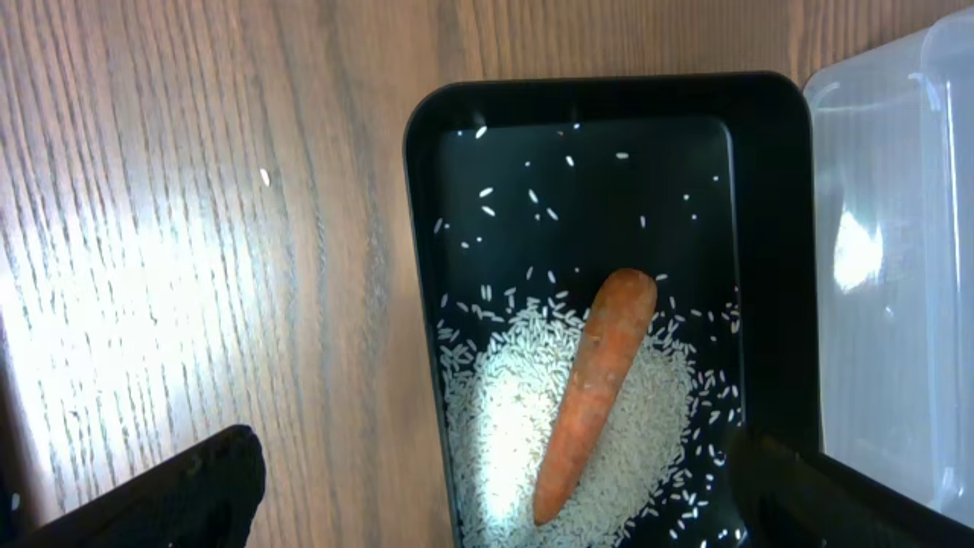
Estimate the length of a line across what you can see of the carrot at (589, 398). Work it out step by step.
Actual span ≈ 2.2 cm
Edge pixels: (565, 389), (611, 406)
Apparent span = √((611 - 565)² + (406 - 389)²) = 49 px
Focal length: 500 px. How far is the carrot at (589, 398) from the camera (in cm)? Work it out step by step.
Depth = focal length × actual span / apparent span = 500 × 2.2 / 49 = 22.4 cm
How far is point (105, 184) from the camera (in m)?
0.193
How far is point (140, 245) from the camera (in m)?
0.198
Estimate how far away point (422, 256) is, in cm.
21.9
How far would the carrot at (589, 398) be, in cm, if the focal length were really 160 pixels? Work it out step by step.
Depth = focal length × actual span / apparent span = 160 × 2.2 / 49 = 7.2 cm
